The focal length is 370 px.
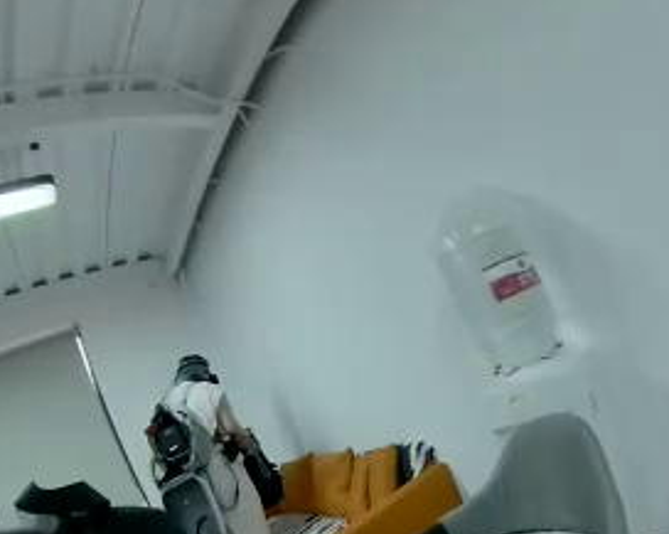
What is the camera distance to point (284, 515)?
7.572ft

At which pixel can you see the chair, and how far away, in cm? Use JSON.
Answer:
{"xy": [566, 493], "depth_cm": 62.6}

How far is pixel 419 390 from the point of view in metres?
1.625

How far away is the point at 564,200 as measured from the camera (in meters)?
1.074

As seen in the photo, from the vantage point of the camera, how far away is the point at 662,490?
76.7cm

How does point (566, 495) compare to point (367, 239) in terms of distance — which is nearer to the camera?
point (566, 495)

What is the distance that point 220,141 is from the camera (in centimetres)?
259.4

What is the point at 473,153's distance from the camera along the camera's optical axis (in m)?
1.323

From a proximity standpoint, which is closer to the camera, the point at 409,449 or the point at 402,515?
the point at 402,515

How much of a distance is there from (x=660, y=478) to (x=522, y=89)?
1389 mm

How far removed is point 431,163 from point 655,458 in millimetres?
1354

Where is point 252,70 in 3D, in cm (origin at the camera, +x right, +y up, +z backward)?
(-47.4, 110.7, -215.7)

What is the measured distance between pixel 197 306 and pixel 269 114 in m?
2.149

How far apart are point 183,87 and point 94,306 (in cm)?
230.2

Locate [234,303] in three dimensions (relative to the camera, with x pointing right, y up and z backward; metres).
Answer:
(-0.799, -0.272, -3.052)

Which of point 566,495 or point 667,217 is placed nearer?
point 566,495

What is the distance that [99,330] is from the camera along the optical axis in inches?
135.12

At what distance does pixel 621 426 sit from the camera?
0.908 meters
